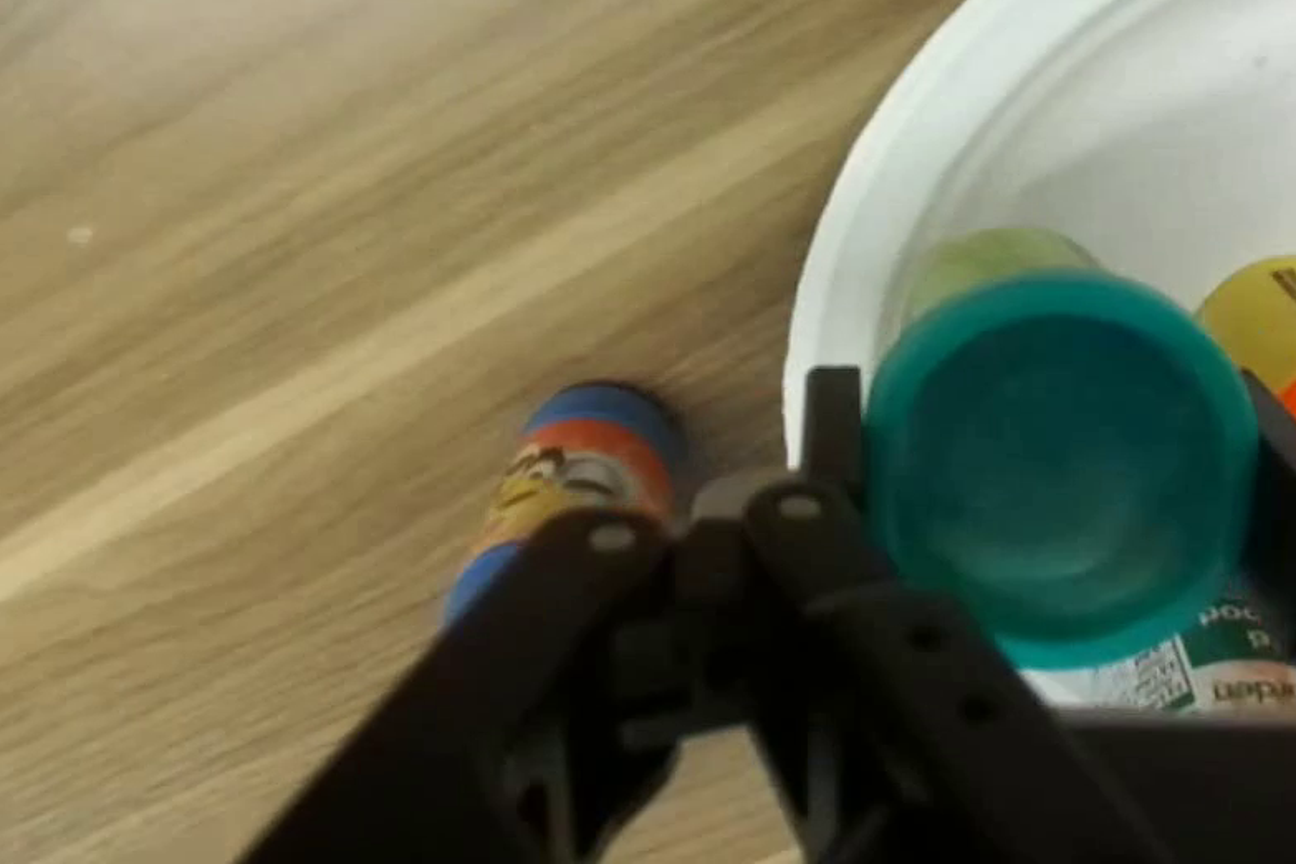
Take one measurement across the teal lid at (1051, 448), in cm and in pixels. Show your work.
Real size ≈ 5.1 cm
Endpoints: (904, 326), (1221, 588)
Size in the image = √((1221 − 904)² + (588 − 326)²) = 411 px
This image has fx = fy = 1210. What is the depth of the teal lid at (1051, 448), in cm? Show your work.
Distance = focal length × real size / size in the image = 1210 × 5.1 / 411 = 15.0 cm
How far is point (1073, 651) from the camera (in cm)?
15.3
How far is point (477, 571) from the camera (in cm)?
19.3
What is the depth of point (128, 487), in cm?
25.8
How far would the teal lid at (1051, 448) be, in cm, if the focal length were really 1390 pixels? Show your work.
Distance = focal length × real size / size in the image = 1390 × 5.1 / 411 = 17.2 cm
